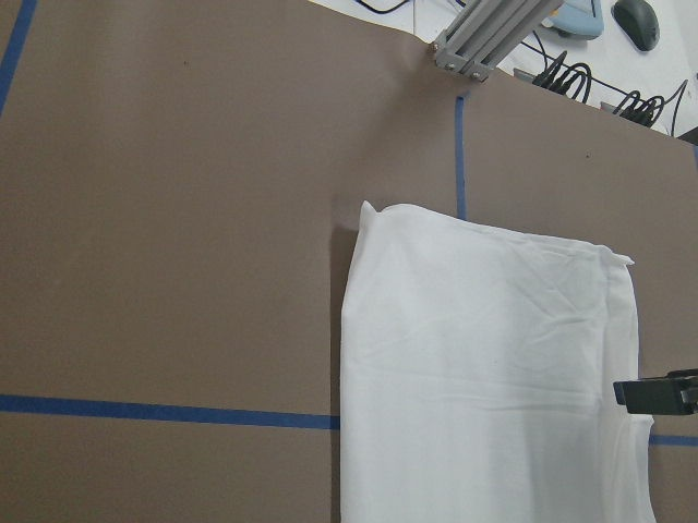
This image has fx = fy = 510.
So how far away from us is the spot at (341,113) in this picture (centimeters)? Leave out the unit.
47.8
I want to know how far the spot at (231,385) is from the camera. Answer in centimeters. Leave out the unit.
36.4
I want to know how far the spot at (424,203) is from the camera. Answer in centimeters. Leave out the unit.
48.9
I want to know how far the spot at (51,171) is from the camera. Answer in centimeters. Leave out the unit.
35.9
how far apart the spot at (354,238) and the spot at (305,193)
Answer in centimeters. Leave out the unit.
5.8
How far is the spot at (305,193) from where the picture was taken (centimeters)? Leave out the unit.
43.8
